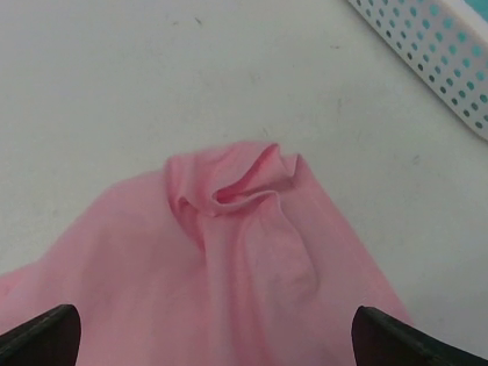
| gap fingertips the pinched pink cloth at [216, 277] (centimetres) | 14 |
